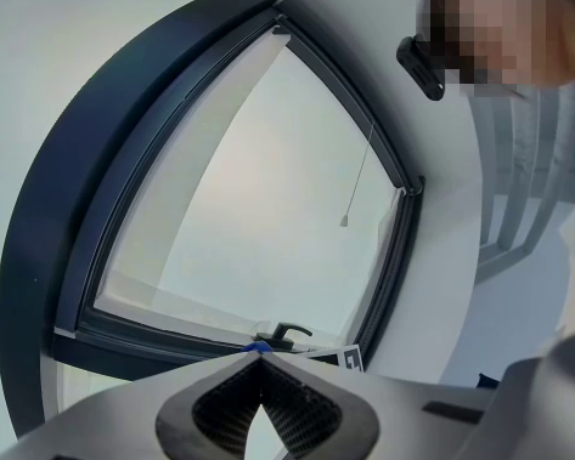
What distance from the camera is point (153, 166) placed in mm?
234

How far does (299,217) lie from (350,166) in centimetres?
27.1

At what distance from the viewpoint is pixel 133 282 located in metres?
0.24

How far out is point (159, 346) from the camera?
0.673 ft

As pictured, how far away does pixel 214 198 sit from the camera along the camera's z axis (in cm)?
32.9

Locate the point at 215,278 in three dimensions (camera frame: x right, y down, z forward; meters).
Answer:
(-0.140, 0.094, 0.332)

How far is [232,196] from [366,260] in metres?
0.54

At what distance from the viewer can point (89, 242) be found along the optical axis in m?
0.14

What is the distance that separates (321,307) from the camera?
0.53 metres

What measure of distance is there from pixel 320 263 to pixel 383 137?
0.47 meters

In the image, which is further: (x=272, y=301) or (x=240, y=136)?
(x=272, y=301)

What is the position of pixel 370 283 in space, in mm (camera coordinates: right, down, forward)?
(319, 195, 665)

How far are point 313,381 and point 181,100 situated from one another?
33.4cm

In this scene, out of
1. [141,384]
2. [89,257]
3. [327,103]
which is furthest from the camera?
[327,103]

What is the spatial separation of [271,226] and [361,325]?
0.53 meters

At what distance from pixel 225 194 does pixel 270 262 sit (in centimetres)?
17.8

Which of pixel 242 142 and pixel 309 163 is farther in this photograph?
pixel 309 163

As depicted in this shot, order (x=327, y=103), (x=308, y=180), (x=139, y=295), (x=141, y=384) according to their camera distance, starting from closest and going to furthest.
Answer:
1. (x=141, y=384)
2. (x=139, y=295)
3. (x=308, y=180)
4. (x=327, y=103)

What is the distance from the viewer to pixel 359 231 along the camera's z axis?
2.024 ft

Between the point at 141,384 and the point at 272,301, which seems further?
the point at 272,301

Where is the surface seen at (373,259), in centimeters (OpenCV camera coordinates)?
(33.5, 10.5, 68.7)

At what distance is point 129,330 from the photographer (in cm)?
18.4

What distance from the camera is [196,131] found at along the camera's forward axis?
0.30 metres
